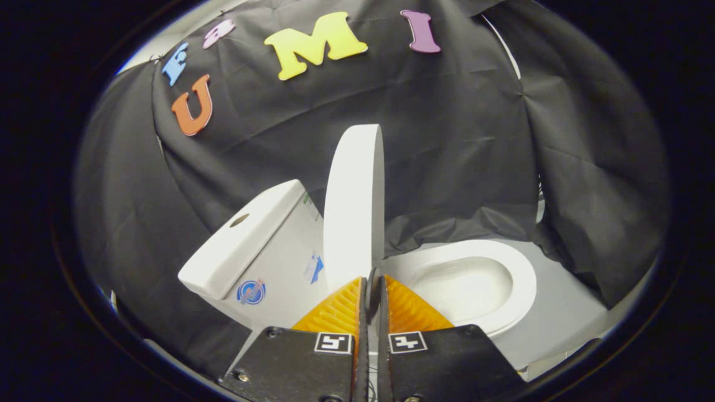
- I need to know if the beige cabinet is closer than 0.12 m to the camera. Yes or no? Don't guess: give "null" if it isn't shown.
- null
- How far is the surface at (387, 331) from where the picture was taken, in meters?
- approx. 0.075 m
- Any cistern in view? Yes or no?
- yes
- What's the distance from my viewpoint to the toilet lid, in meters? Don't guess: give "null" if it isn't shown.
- approx. 0.146 m
